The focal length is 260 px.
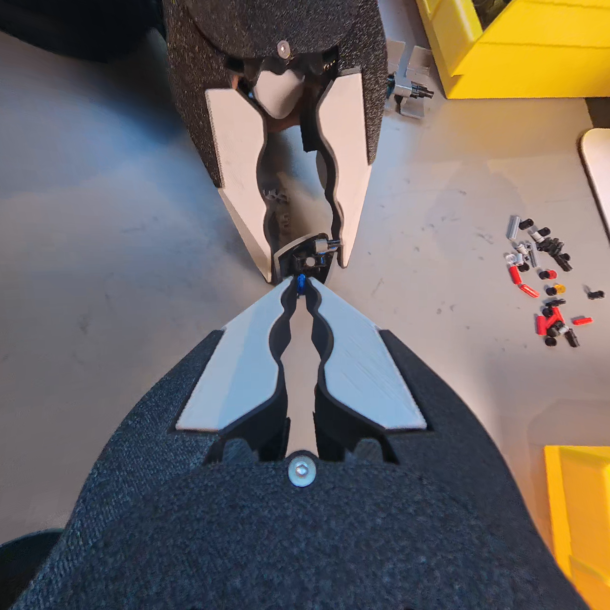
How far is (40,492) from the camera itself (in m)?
0.15

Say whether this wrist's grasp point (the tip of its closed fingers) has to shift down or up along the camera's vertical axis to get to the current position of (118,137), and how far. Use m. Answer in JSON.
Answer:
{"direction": "up", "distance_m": 0.112}

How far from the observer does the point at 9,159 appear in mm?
177

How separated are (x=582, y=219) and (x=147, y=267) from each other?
39.0cm

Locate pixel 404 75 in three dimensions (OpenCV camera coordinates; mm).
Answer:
(95, -217, 243)

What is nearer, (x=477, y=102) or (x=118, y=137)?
(x=118, y=137)

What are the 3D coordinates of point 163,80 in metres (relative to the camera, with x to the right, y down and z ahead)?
(-0.115, -0.182, 0.207)

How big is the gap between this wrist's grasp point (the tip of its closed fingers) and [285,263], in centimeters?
2.5

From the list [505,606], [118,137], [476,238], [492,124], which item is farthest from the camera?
[492,124]

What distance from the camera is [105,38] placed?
196 mm

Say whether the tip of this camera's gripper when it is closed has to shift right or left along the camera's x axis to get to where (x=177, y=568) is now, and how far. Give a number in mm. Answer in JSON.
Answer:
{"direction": "left", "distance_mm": 20}

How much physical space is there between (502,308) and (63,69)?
0.40 metres

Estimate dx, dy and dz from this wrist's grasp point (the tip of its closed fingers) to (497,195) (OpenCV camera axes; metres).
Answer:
(0.180, -0.088, 0.086)

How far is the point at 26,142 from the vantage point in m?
0.18

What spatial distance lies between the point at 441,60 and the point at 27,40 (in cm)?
34.6

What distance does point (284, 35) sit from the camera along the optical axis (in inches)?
4.24

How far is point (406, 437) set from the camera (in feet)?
0.20

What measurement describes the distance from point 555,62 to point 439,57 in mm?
98

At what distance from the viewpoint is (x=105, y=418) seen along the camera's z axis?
0.16 m

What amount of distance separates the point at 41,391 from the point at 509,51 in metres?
0.42

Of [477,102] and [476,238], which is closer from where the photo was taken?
[476,238]

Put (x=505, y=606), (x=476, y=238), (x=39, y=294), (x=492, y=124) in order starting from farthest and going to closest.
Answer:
1. (x=492, y=124)
2. (x=476, y=238)
3. (x=39, y=294)
4. (x=505, y=606)

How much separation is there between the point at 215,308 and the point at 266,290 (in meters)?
0.04

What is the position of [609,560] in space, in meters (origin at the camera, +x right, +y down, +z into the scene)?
(0.169, 0.142, 0.142)

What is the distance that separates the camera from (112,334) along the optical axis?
167mm

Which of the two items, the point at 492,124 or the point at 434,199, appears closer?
the point at 434,199

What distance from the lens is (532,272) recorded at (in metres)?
0.23
